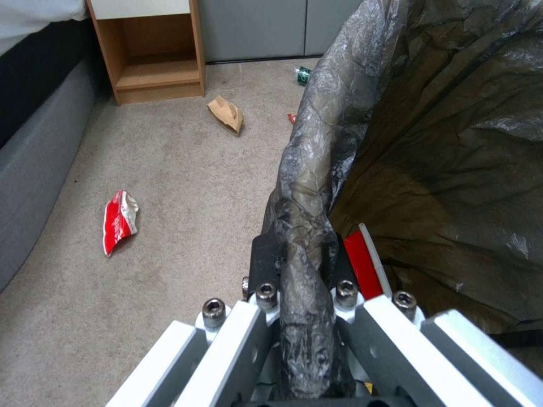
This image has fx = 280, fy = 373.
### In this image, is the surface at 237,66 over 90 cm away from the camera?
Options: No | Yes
Yes

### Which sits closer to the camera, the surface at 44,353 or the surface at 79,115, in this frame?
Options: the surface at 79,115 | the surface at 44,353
the surface at 44,353

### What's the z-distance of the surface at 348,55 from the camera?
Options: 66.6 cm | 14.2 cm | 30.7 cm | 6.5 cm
14.2 cm

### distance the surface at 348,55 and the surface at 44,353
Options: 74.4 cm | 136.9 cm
74.4 cm

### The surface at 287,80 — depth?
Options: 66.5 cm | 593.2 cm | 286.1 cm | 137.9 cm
137.9 cm

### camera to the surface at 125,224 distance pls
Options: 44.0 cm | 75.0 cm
75.0 cm

